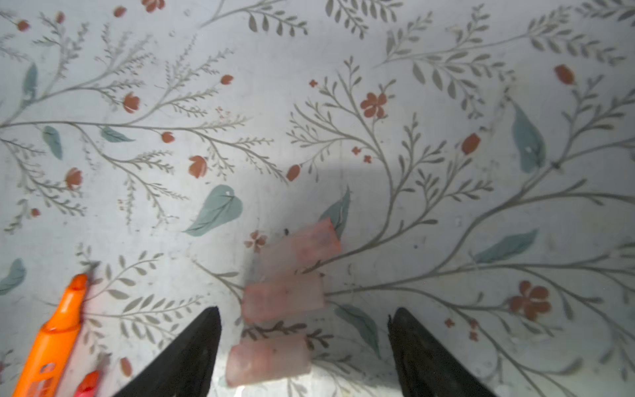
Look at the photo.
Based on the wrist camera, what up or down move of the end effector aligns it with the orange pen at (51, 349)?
26 millimeters down

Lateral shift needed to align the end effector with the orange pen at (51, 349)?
128 millimeters left

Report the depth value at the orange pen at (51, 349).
Approx. 110 millimeters

